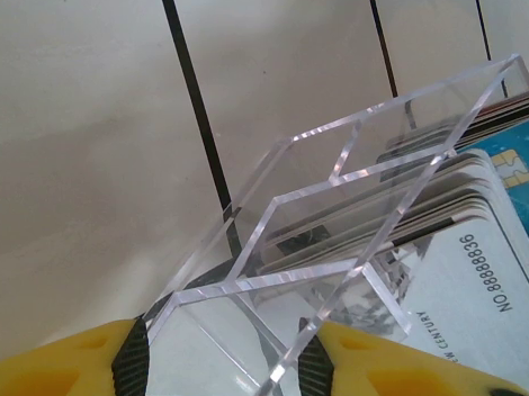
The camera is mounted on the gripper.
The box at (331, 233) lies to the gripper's right.
